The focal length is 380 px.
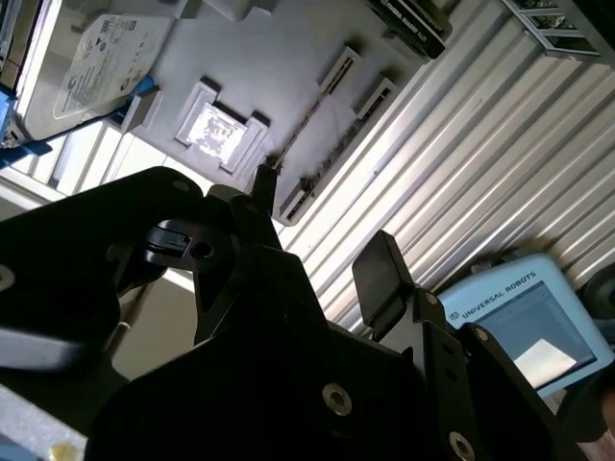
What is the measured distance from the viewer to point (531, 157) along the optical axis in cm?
33.8

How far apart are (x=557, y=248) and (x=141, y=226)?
422mm

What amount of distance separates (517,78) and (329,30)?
6.21 inches

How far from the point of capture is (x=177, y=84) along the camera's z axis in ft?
0.97

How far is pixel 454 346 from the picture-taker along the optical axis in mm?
92

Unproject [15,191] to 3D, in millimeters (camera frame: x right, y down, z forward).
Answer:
(-270, -36, 349)

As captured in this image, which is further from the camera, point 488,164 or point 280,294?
point 488,164

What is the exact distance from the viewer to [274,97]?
30.4 centimetres

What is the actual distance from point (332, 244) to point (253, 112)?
0.486 ft

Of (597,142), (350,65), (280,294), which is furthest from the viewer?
(597,142)

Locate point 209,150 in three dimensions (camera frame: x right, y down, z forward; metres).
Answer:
(-0.080, -0.066, 0.313)

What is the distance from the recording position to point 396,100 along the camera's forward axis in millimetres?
312

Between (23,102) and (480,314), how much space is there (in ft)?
1.29

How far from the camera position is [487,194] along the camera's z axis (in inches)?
13.99

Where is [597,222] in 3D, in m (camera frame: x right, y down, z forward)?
(0.290, -0.007, 0.375)

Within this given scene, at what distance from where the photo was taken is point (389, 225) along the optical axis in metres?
0.37

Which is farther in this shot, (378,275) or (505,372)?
(378,275)

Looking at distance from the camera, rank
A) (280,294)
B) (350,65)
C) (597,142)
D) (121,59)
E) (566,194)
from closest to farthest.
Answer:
1. (280,294)
2. (121,59)
3. (350,65)
4. (597,142)
5. (566,194)

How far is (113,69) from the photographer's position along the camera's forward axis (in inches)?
8.93

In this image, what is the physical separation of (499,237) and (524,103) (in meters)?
0.13

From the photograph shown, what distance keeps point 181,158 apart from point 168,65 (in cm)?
7.5

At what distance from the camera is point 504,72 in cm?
30.2

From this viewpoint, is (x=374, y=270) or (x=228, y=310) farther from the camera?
(x=374, y=270)
